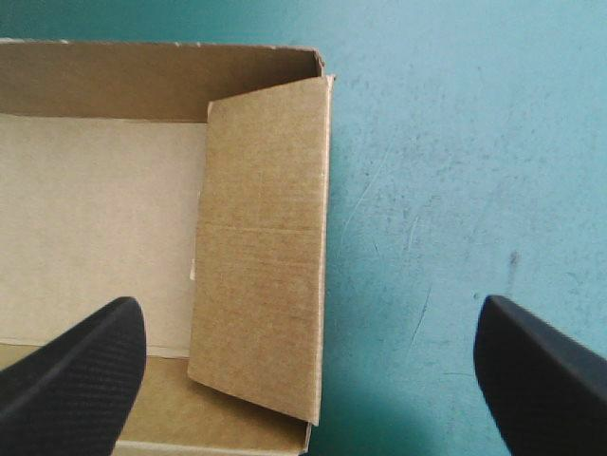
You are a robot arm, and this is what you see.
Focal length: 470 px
Query: if the hand moves 300 mm straight ahead, does it still fall short of the box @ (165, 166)
Return a boolean.
Result: false
Query: Should you shift left or right to be lined up with the box?
Result: left
